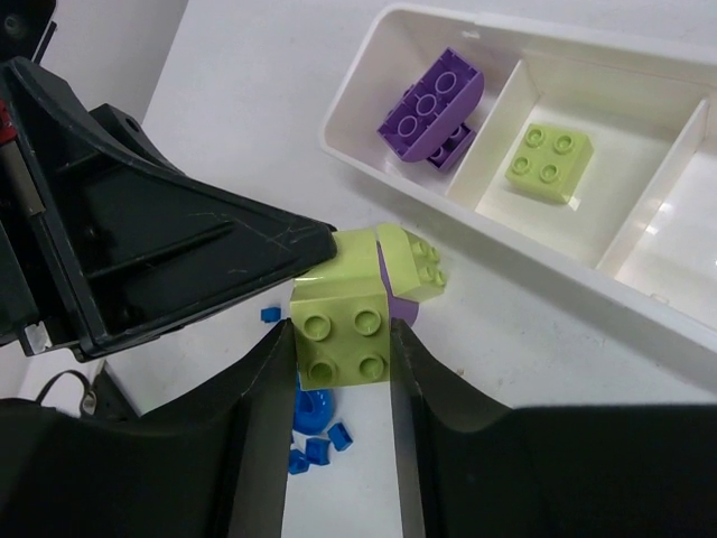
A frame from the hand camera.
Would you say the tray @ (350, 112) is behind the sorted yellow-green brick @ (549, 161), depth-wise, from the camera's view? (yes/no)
yes
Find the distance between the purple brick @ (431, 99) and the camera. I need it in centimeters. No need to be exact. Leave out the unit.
26
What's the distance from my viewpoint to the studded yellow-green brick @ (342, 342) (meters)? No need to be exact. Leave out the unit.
0.14
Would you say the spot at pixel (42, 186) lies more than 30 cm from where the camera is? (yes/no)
no
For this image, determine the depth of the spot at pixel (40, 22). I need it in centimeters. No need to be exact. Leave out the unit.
18
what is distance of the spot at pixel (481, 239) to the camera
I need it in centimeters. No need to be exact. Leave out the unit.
27
